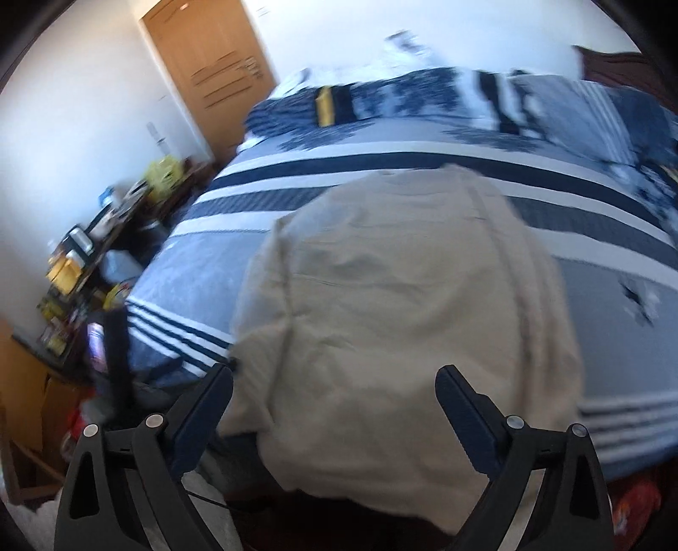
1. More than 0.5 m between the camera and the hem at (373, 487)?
No
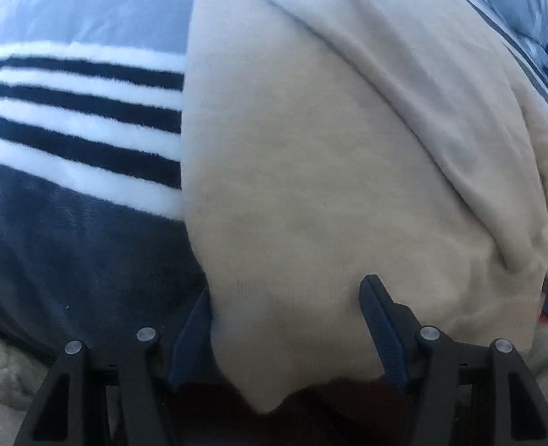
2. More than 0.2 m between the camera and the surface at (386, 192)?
No
